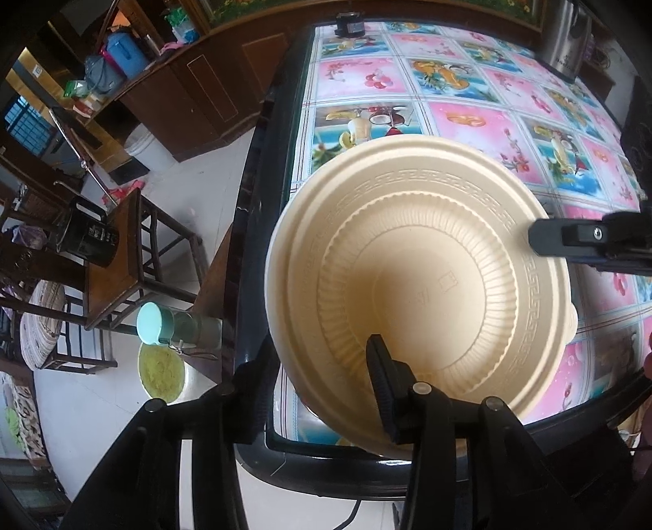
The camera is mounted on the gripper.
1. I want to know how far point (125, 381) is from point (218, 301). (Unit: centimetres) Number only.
120.9
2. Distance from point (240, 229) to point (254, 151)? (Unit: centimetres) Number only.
10.9
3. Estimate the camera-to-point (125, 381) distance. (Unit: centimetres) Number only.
103.1
